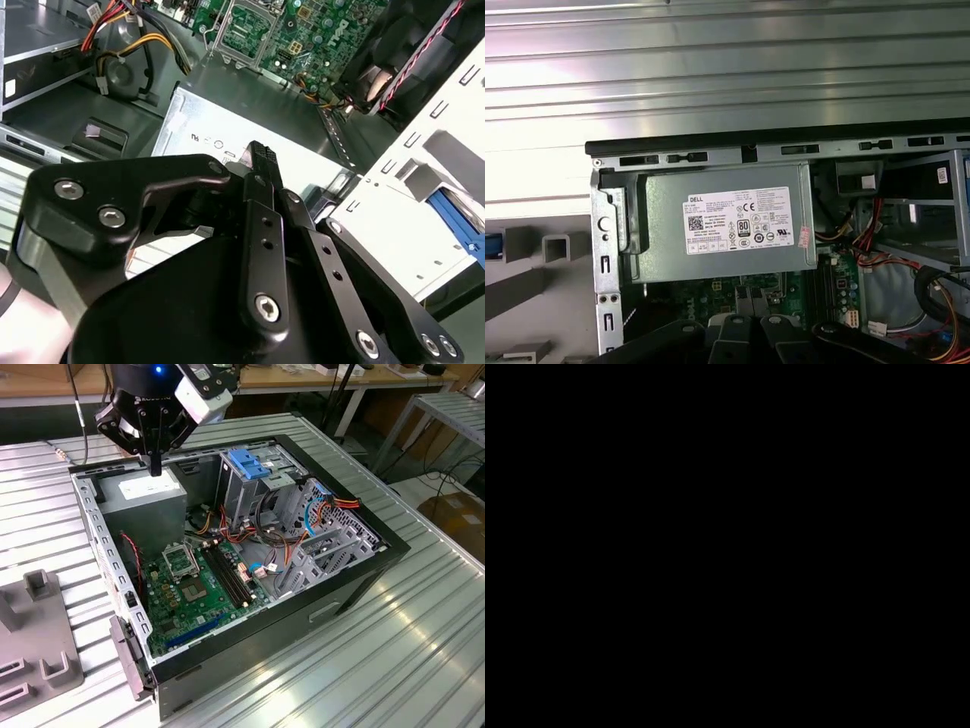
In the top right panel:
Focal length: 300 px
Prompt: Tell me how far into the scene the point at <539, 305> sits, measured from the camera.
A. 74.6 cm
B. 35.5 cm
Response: B

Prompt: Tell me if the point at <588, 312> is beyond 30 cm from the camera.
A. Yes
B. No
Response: A

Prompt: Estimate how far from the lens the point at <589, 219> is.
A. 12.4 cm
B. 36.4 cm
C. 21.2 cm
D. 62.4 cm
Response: B

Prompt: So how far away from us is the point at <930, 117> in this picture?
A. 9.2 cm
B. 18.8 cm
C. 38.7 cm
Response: C

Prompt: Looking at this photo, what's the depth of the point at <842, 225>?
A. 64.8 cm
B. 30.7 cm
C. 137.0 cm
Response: B

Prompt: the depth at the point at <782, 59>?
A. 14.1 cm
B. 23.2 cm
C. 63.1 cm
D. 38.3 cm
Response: D

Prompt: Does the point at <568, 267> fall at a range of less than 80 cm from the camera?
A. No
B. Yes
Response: B

